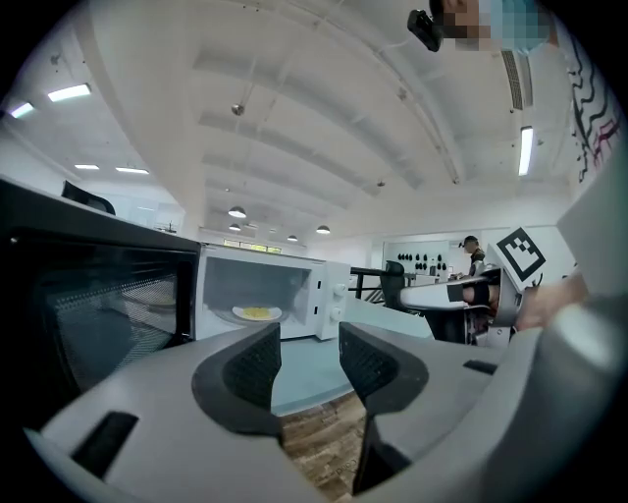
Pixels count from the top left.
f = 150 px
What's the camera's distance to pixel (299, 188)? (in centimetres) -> About 454.2 cm.
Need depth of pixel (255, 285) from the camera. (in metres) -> I'd say 0.602 m.
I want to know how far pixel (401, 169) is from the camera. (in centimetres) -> 317.0 cm.
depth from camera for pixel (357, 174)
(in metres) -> I'd estimate 3.855 m.
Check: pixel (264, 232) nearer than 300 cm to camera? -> nope
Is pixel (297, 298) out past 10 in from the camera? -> yep
